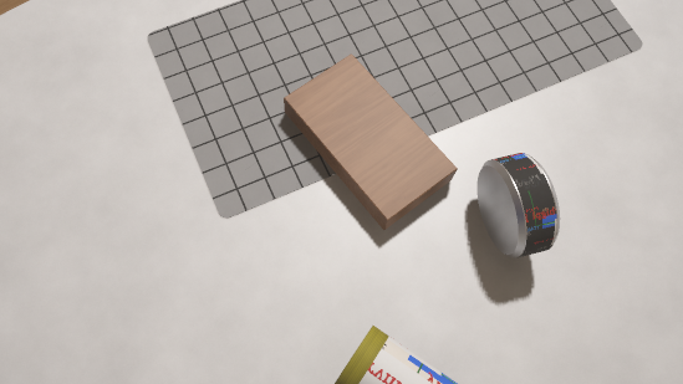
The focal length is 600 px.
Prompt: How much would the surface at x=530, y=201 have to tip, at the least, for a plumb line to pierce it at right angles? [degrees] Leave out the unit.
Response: 15

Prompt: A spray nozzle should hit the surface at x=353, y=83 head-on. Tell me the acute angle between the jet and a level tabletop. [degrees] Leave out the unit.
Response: 90

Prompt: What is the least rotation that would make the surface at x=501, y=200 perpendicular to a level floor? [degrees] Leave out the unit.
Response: 0

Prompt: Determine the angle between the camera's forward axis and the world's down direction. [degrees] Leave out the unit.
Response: 22

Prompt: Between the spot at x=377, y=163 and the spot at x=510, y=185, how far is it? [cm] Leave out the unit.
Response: 12

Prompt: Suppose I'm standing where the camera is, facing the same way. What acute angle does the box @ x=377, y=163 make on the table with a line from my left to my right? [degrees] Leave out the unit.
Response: 52

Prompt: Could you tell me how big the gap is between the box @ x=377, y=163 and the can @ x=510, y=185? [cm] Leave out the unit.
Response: 2

